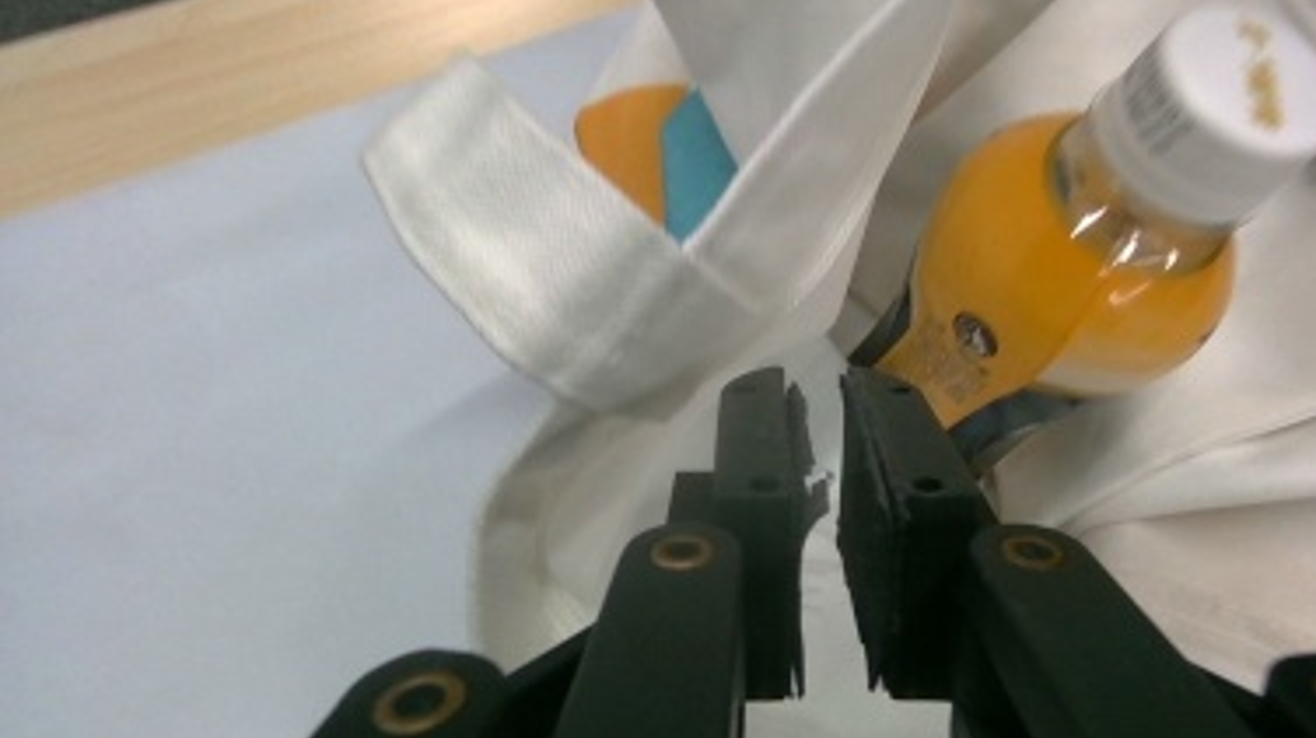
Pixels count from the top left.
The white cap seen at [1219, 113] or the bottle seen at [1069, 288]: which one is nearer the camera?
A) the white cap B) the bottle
A)

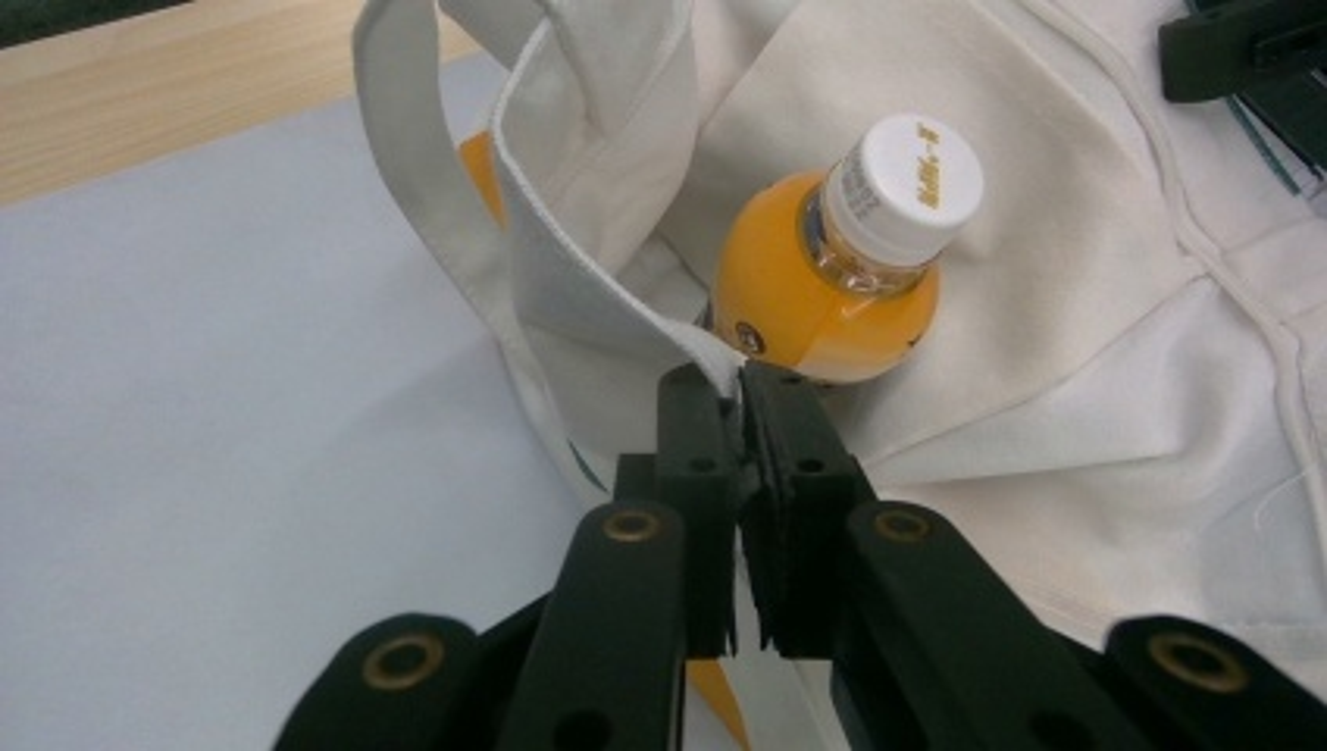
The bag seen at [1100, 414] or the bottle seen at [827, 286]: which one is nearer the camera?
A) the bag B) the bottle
B)

